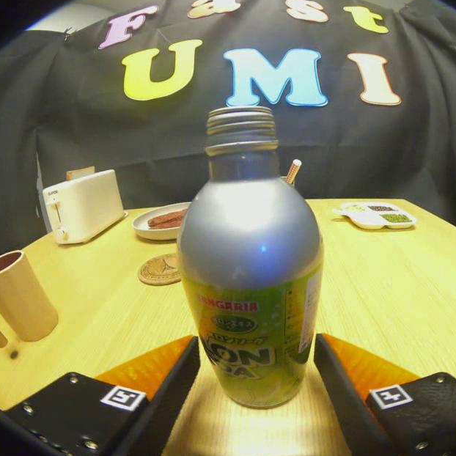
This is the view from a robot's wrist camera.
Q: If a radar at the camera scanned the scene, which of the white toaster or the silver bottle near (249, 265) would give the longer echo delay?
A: the white toaster
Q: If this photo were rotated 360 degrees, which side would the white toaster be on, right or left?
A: left
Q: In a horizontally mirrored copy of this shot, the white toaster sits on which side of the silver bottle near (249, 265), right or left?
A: right
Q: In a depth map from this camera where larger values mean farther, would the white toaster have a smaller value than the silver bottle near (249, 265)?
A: no
